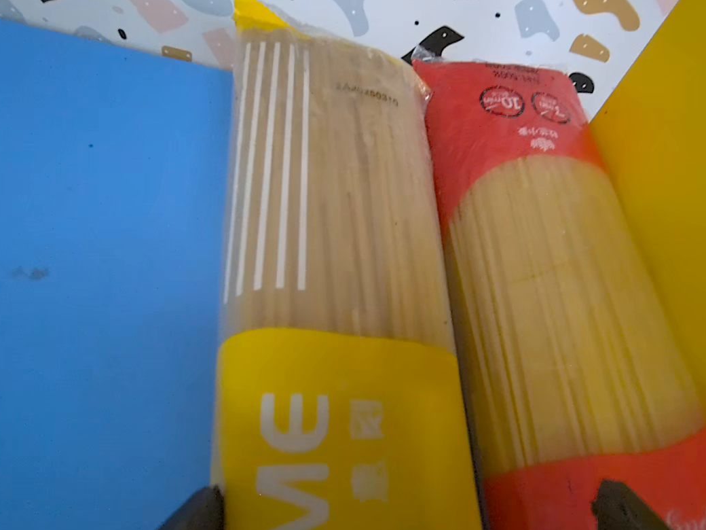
Prompt: Is point x=261, y=37 more than 6 inches from where the picture was taken?
Response: Yes

Prompt: How long would a straight line from the yellow pasta pack at x=337, y=390 to point x=410, y=372 be?
Response: 0.9 inches

Prompt: The red pasta pack at x=563, y=285: more than 7.3 inches from the lens or not?
Response: No

Prompt: Give the depth of the yellow pasta pack at x=337, y=390 relative to the camera.
Response: 4.6 inches

